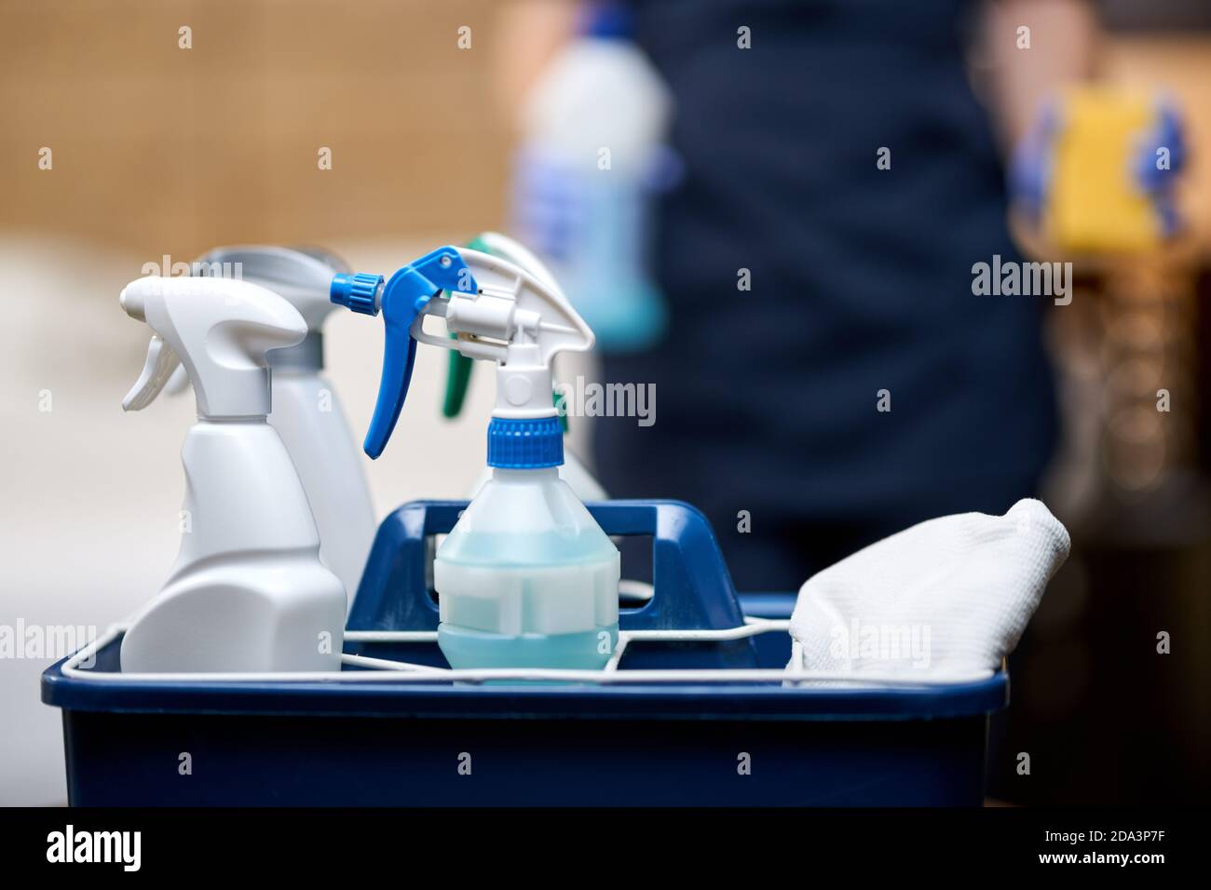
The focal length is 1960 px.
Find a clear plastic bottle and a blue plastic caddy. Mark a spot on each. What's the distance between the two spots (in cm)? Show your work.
Clear plastic bottle: at (528, 578), depth ≈ 80.1 cm
Blue plastic caddy: at (529, 720), depth ≈ 77.0 cm
Difference in the image plane ≈ 5.3 cm
Depth difference = 80.1 - 77.0 = 3.1 cm
Distance = √(difference in the image plane² + depth difference²) = √(5.3² + 3.1²) = 6.1 cm
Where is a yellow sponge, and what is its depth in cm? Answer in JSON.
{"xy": [1101, 174], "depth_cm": 134.0}
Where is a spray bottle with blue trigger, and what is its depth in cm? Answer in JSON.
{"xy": [523, 507], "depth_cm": 80.9}
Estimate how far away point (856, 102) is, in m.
1.310
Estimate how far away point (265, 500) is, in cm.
80.5
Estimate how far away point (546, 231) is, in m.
1.403
